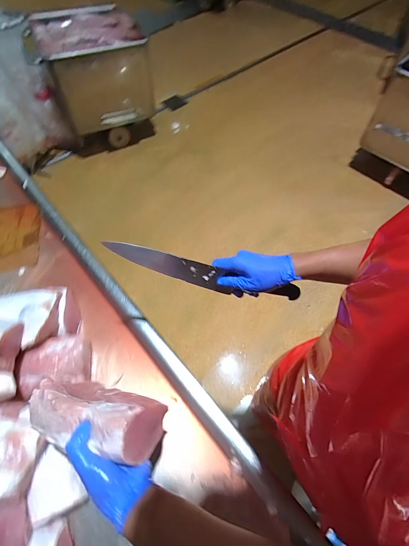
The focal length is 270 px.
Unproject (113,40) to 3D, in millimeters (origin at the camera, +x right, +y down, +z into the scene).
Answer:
(-629, -1614, 1853)

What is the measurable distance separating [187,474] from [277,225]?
159.0 centimetres

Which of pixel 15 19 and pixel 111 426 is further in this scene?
pixel 15 19

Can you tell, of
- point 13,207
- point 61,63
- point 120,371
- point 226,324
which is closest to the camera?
point 120,371

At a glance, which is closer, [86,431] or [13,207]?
[86,431]

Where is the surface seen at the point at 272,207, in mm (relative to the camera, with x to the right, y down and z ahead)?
(470, -454, 1849)

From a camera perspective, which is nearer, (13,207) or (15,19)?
(13,207)

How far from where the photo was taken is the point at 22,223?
0.806 meters

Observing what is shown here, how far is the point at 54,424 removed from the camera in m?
0.357

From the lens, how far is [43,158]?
7.617 feet

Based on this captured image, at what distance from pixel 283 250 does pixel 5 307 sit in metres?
1.599

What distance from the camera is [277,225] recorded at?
1819 mm

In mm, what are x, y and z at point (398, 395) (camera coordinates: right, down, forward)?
(134, 84, 184)

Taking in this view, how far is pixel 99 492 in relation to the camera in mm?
309

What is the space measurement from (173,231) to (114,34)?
1417 mm

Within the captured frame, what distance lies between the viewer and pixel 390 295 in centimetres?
20.0

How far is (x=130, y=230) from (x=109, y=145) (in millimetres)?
1005

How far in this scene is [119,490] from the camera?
31.3cm

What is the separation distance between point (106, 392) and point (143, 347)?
7.37 inches

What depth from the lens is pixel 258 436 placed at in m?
1.238

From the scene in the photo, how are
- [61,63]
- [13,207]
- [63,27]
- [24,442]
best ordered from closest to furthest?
[24,442]
[13,207]
[61,63]
[63,27]

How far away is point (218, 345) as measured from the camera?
4.750 ft

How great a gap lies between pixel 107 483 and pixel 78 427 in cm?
7.4
